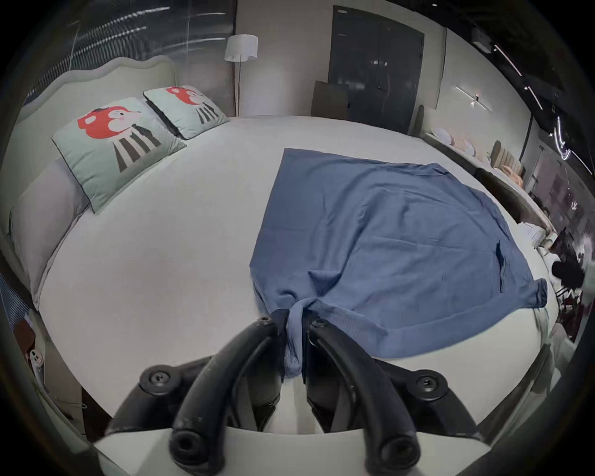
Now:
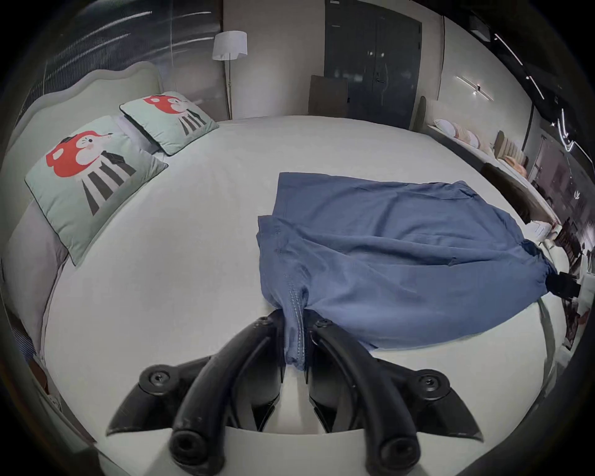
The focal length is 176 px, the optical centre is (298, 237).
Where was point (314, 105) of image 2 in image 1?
[316, 109]
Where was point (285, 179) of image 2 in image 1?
[288, 151]
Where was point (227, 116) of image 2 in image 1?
[235, 115]
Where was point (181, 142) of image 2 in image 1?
[197, 129]
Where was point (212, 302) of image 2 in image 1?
[229, 215]
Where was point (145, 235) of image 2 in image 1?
[171, 184]
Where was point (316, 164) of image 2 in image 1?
[313, 147]
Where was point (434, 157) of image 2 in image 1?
[421, 153]
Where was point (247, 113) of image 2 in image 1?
[253, 112]
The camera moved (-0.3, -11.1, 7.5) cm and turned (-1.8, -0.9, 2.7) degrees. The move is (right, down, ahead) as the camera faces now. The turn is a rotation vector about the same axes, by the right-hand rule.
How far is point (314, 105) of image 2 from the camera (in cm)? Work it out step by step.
In image 1: (316, 109)
Lens distortion: too large to triangulate
Depth by eye ≈ 140.2 cm
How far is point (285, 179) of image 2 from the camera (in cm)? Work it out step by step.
In image 1: (288, 151)
Lens distortion: too large to triangulate
Depth by eye ≈ 33.9 cm
